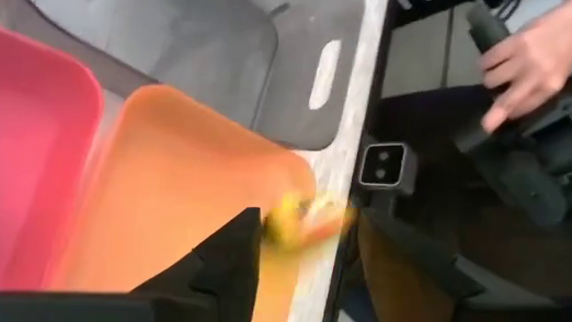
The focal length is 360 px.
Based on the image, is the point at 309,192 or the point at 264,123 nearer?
the point at 309,192

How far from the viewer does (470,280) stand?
0.206ft

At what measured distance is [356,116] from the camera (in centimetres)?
37.8

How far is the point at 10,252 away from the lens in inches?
6.80

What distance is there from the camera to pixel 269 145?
216 millimetres

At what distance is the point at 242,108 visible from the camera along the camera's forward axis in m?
0.277

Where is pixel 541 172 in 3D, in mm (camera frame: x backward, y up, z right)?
(-302, -10, 211)

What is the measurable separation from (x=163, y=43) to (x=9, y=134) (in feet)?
0.356

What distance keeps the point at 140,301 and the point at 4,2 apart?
15.0 centimetres

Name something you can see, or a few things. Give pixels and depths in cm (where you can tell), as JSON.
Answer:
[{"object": "blurred yellow block", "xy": [299, 222]}, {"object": "orange tray", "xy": [176, 182], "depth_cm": 23.7}]

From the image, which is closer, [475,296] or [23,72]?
[475,296]

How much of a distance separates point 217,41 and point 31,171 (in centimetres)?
15.3

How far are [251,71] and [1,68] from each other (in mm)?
170

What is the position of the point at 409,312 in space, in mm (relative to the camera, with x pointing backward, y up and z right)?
(-72, -31, 25)

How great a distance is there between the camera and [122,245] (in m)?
0.211

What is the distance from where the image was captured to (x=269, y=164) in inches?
9.67

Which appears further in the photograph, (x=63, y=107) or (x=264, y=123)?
(x=264, y=123)

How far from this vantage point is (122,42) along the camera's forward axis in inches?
8.56
